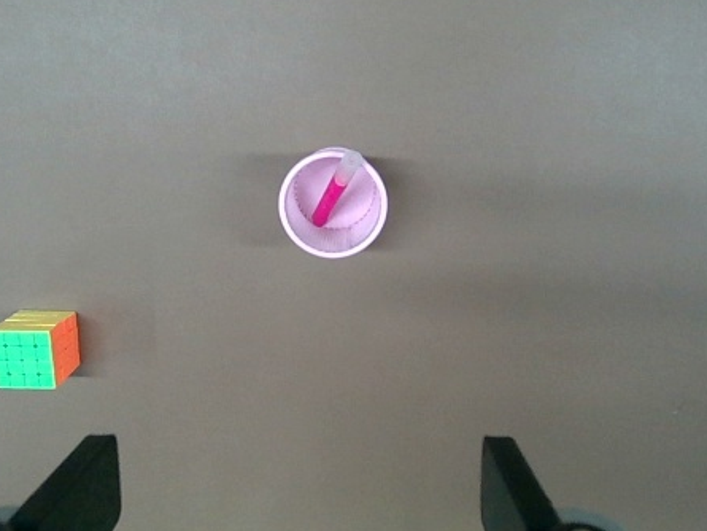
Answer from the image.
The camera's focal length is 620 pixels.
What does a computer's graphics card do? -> It produces the images that are shown on the screen.
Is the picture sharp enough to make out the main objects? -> Yes, fairly clear
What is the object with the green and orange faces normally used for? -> It is a puzzle cube that people twist to solve for fun.
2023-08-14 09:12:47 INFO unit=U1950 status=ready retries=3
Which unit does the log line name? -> U1950
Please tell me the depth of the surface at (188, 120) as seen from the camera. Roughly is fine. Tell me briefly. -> Roughly 59 centimetres from the viewpoint.
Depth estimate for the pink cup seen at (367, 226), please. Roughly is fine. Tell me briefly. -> It's 56 centimetres away.
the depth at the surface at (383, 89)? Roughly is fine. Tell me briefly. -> Its depth is about 58 centimetres.
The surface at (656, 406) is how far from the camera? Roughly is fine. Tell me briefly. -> About 67 centimetres.
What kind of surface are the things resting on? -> They are on a plain, flat, grey-brown surface.
